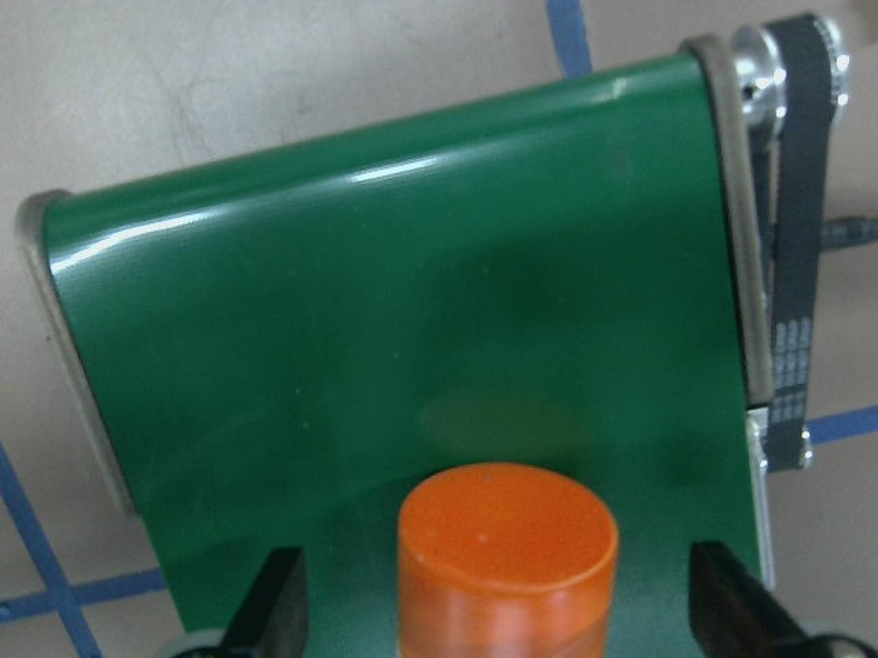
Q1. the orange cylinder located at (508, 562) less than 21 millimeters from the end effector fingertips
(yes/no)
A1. No

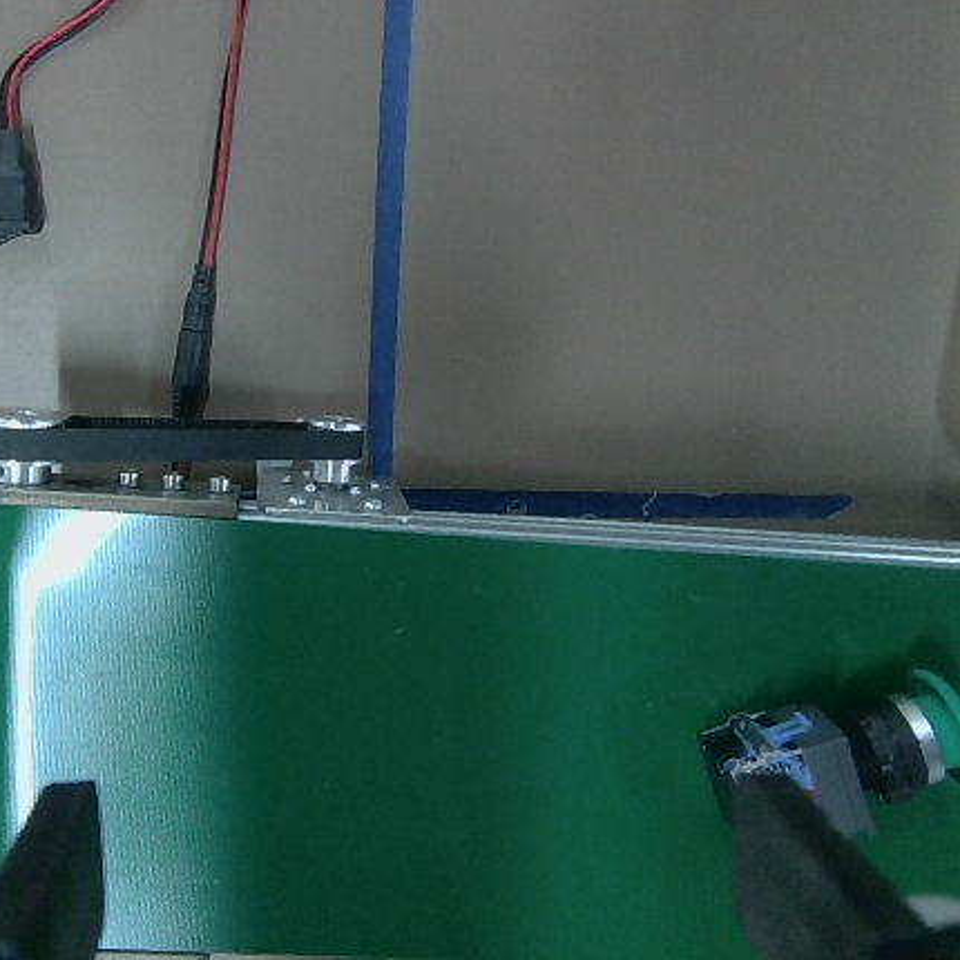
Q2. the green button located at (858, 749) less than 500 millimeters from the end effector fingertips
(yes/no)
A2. Yes

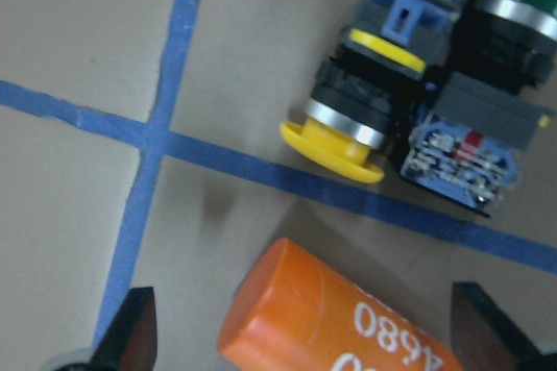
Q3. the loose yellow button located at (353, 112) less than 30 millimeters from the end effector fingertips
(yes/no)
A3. No

